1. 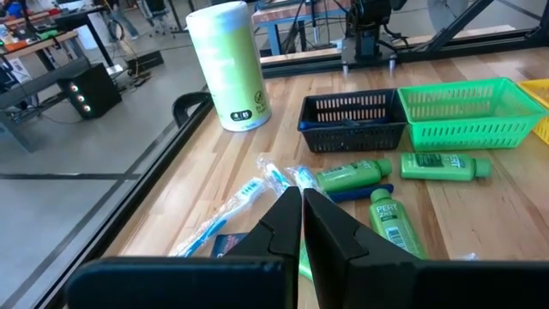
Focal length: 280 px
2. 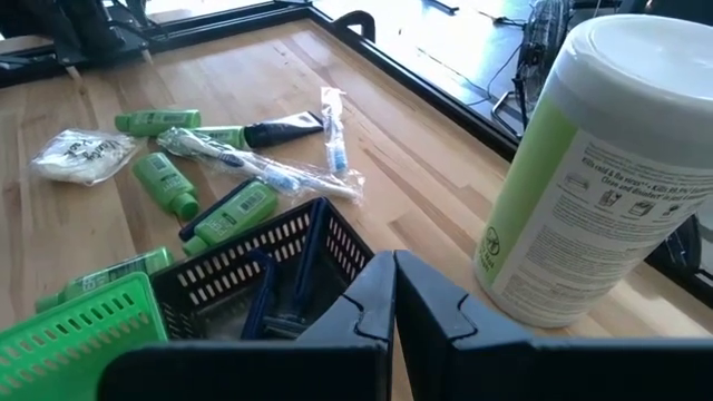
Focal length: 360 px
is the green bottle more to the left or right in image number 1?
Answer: right
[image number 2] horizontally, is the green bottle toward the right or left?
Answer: left
